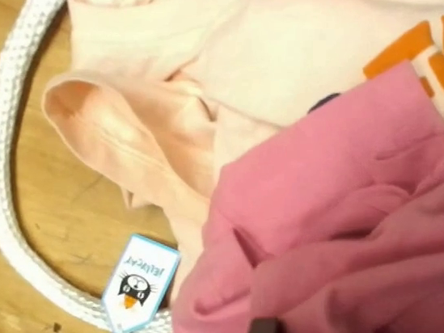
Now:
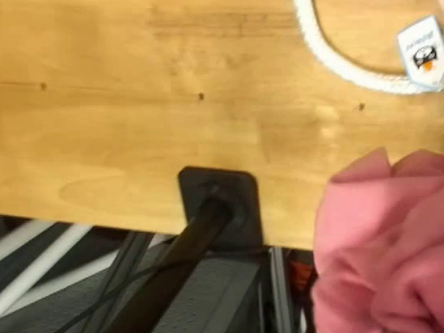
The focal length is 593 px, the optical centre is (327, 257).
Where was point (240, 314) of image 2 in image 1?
out of view
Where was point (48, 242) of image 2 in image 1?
out of view
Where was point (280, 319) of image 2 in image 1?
out of view
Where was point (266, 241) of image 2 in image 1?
out of view
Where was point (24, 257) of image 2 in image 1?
out of view
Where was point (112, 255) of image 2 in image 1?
out of view
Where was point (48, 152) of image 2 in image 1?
out of view
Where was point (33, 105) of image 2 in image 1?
out of view
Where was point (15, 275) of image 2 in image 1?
out of view
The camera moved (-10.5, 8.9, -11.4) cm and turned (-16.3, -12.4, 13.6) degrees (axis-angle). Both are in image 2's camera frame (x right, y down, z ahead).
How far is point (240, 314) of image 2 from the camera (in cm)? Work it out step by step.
Match in image 1: out of view, so can't triangulate
Depth ≈ 149.3 cm
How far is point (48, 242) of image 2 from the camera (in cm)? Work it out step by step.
Match in image 1: out of view, so can't triangulate
Depth ≈ 131.4 cm
